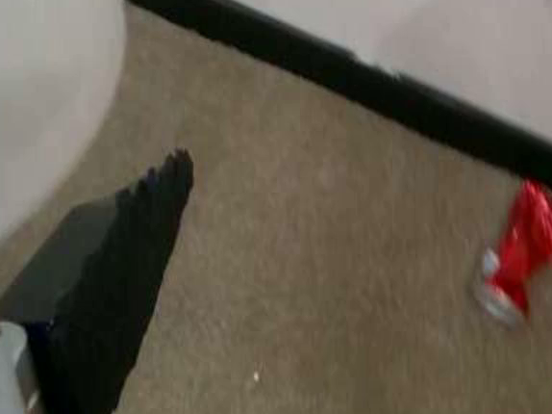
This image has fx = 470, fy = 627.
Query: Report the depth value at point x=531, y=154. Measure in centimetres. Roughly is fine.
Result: 51
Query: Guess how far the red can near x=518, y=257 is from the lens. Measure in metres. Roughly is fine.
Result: 0.44
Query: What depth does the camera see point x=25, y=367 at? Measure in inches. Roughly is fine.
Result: 3
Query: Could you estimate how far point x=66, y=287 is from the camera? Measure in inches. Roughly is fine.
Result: 3
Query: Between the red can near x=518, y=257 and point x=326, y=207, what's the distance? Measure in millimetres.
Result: 202
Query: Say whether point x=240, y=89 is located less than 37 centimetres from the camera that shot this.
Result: no
